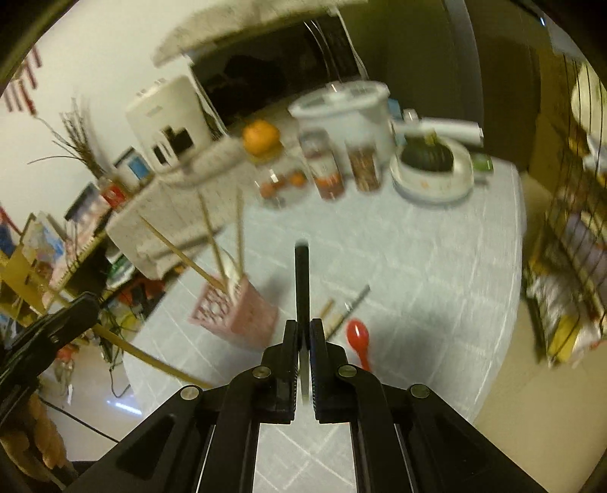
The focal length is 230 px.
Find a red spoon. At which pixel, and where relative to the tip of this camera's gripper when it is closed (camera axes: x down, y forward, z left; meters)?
(359, 338), offset (0.056, 0.157, -0.069)

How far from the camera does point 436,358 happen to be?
0.786 feet

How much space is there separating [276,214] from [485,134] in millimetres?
633

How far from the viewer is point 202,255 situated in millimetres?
526

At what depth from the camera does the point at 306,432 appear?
23.8 cm

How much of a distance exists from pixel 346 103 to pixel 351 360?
44.4 cm

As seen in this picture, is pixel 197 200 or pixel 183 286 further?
pixel 197 200

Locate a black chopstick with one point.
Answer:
(302,273)

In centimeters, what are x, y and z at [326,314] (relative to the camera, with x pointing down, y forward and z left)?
(6.9, 33.2, -3.0)

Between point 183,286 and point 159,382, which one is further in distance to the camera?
point 183,286

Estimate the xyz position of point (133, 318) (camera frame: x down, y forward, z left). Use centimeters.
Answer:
(25.1, 88.5, 82.7)

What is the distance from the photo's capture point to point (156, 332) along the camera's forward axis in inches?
16.92

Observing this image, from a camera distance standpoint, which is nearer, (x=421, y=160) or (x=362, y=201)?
(x=421, y=160)

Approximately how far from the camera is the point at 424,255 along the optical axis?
0.33 metres

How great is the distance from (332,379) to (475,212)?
419 mm

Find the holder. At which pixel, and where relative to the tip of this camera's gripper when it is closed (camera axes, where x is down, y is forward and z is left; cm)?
[235, 315], offset (2.1, 13.4, 8.3)

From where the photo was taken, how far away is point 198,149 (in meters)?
0.61

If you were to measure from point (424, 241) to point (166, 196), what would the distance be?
74.1cm

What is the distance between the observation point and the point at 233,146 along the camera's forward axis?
0.62 m

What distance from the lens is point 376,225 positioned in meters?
0.40
